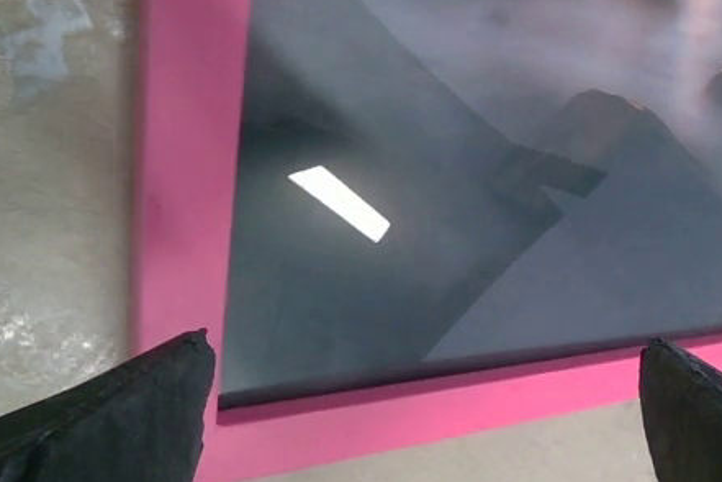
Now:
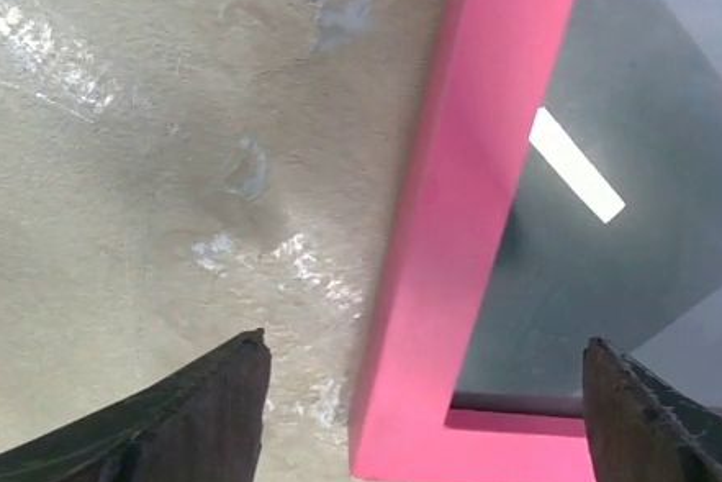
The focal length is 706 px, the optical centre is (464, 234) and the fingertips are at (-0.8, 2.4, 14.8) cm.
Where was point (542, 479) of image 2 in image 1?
[321, 454]
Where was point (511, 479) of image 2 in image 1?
[291, 462]
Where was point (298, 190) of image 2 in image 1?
[23, 235]
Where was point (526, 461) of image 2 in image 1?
[302, 441]
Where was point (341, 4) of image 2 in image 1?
[31, 53]
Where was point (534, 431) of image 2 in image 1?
[303, 411]
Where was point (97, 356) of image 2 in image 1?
out of view
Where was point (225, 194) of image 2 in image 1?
out of view
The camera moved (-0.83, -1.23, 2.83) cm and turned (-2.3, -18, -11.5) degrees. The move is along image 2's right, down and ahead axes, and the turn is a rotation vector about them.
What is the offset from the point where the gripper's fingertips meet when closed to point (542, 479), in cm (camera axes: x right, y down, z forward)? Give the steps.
Same point in image 1: (321, 454)
Lens distortion: small
Without the rotation = (321, 454) rotated by (2.3, 18, 11.5) degrees = (507, 409)
Disparity in y = 409 - 479 = -70 px
Pixels from centre = 409 - 234 = 175 px
Depth = (focal length * move down - pixels from centre * move ahead) / disparity = (706 * (-1.23) - 175 * 2.83) / (-70) = (-868.38 - 495.25) / (-70) = -1363.63 / (-70) = 19.5 cm
Right of the camera = (x - centre x) * depth / focal length = (542 - 464) * 19.5 / 706 = 2.2 cm
Down from the camera = (y - centre y) * depth / focal length = (479 - 234) * 19.5 / 706 = 6.8 cm
From the fingertips = (right, down, depth) - fingertips = (2.2, 6.8, 19.5) - (-0.8, 2.4, 14.8) = (3.0, 4.4, 4.7) cm
Between the fingers? no
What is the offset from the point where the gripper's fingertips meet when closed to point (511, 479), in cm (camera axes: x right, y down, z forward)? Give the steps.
Same point in image 1: (291, 462)
Lens distortion: small
Without the rotation = (291, 462) rotated by (2.3, 18, 11.5) degrees = (478, 408)
Disparity in y = 408 - 479 = -71 px
Pixels from centre = 408 - 234 = 174 px
Depth = (focal length * move down - pixels from centre * move ahead) / disparity = (706 * (-1.23) - 174 * 2.83) / (-71) = (-868.38 - 492.42) / (-71) = -1360.8 / (-71) = 19.2 cm
Right of the camera = (x - centre x) * depth / focal length = (511 - 464) * 19.2 / 706 = 1.3 cm
Down from the camera = (y - centre y) * depth / focal length = (479 - 234) * 19.2 / 706 = 6.7 cm
From the fingertips = (right, down, depth) - fingertips = (1.3, 6.7, 19.2) - (-0.8, 2.4, 14.8) = (2.1, 4.3, 4.4) cm
Between the fingers? no
